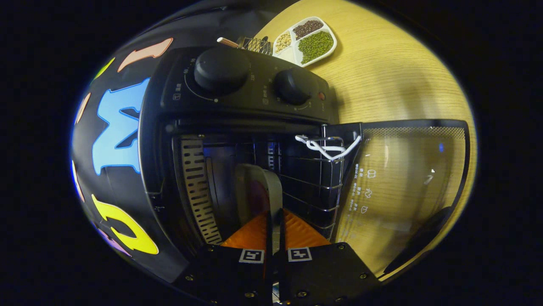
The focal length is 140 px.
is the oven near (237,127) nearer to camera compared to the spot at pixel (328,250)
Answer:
No.
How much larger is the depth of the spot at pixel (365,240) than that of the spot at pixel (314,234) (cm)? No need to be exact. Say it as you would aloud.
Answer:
Four centimetres.
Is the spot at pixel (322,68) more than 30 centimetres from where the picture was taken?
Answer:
No.
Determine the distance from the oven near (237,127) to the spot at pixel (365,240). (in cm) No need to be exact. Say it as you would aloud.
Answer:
Twenty-three centimetres.
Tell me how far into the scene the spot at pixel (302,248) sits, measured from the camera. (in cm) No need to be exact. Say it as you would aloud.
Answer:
Six centimetres.
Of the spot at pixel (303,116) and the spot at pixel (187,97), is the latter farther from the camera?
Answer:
No.
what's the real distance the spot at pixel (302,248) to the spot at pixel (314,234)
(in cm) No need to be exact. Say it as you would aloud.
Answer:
Three centimetres.
